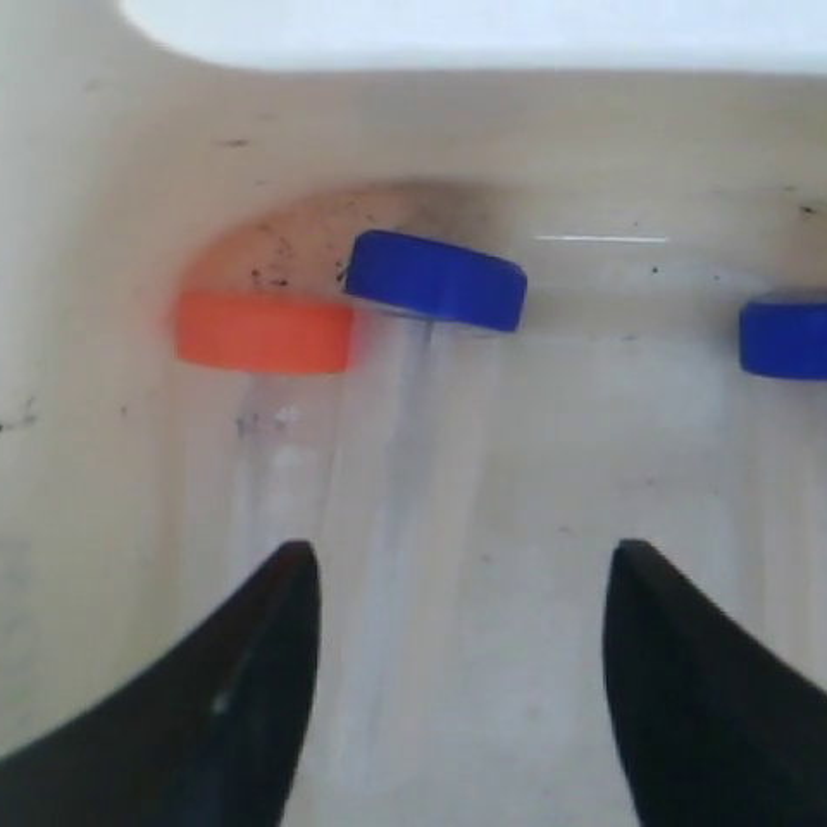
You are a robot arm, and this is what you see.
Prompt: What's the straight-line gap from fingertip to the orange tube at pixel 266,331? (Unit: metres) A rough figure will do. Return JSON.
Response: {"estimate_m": 0.07}

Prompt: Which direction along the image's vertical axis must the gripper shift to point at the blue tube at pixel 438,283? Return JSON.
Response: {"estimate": "up"}

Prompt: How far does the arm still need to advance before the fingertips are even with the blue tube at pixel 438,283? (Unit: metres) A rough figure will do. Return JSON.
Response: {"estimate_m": 0.05}

